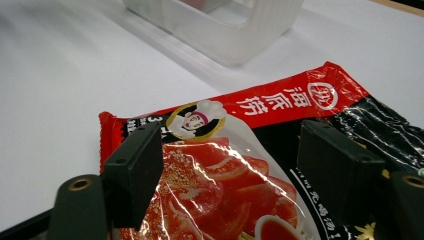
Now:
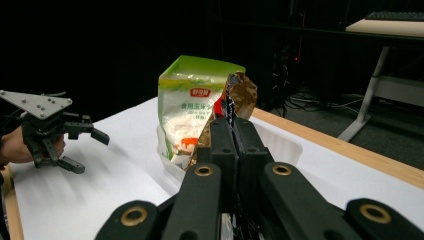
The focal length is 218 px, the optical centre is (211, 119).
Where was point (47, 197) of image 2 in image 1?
out of view
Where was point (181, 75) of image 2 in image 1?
out of view
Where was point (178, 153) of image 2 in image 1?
out of view
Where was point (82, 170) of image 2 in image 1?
out of view
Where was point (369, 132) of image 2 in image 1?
hidden
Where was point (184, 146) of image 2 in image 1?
out of view
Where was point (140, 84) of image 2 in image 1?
out of view
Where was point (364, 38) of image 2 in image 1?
out of view
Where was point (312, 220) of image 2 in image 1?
on the gripper
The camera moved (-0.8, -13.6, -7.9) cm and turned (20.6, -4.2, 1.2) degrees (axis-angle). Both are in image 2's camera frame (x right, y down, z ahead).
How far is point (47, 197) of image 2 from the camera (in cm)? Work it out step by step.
In image 1: out of view, so can't triangulate
Depth ≈ 39.3 cm
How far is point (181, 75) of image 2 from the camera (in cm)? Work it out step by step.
In image 1: out of view, so can't triangulate
Depth ≈ 37.5 cm
